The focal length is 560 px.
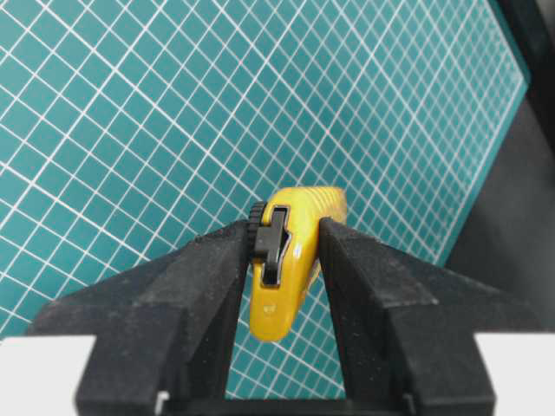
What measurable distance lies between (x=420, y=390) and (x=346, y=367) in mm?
53

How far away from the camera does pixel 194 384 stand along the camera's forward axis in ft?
0.25

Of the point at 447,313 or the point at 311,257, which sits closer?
the point at 447,313

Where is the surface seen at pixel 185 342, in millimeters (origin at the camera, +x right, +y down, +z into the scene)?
(-12, 17, 77)

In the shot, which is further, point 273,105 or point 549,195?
point 549,195

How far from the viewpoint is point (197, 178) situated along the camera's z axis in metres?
0.23

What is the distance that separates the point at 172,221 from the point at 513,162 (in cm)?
27.5

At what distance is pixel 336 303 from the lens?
132 millimetres

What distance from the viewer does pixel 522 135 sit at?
401mm

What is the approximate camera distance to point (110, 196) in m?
0.21

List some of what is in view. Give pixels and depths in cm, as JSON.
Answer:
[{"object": "yellow cutter", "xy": [291, 252], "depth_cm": 13.5}]

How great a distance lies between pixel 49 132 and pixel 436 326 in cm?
15.2

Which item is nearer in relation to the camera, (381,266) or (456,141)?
(381,266)

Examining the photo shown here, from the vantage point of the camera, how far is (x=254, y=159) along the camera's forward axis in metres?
0.24

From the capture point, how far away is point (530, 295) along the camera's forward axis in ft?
1.47

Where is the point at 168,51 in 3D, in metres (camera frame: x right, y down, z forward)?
(-0.040, -0.062, 0.212)

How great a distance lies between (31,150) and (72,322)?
0.13 metres

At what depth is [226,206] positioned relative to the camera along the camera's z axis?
9.45 inches
